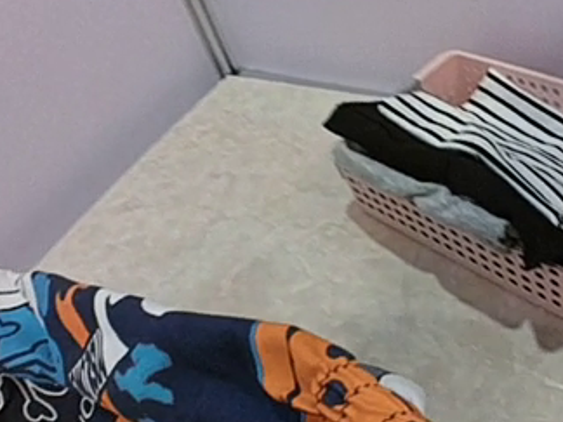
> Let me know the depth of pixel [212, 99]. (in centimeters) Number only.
93.1
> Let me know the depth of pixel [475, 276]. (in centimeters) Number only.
52.5
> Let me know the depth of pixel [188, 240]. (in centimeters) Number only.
71.2
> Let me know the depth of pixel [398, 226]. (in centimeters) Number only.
58.7
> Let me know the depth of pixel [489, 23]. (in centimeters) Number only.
60.5
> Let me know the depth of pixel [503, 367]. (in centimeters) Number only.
45.1
